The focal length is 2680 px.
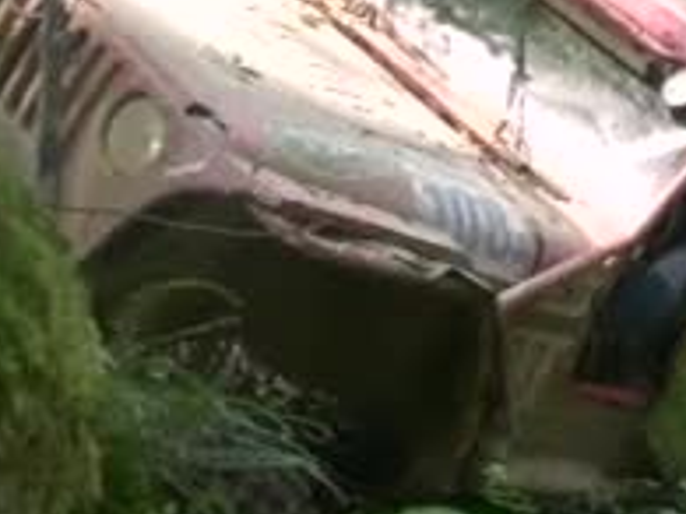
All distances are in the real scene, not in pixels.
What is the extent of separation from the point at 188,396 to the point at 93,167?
3376 mm

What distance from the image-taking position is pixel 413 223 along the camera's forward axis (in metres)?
6.95

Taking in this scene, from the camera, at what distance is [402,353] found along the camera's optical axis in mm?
7002

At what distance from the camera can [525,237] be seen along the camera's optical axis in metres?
7.40

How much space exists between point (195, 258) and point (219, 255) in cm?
6

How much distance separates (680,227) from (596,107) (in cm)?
49

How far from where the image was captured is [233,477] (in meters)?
5.07

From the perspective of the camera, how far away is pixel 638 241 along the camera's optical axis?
7919 millimetres

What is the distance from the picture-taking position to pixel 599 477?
8.12 m

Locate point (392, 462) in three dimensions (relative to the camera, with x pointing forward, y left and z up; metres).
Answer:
(6.99, -0.13, -0.54)

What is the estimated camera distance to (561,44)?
893 centimetres

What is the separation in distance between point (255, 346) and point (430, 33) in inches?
97.7

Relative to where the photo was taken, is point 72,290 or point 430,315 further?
point 430,315

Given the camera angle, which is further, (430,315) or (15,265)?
(430,315)

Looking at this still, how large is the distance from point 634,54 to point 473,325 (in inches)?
85.3

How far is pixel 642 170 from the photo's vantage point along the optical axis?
833 cm

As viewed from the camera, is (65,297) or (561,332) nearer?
(65,297)

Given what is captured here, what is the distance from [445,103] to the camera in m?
8.31

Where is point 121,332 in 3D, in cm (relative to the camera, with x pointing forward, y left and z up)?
(402, 33, -11)

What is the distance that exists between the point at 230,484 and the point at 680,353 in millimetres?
3569

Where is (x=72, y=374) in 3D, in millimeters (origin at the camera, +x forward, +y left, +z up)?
(2578, 257, -112)
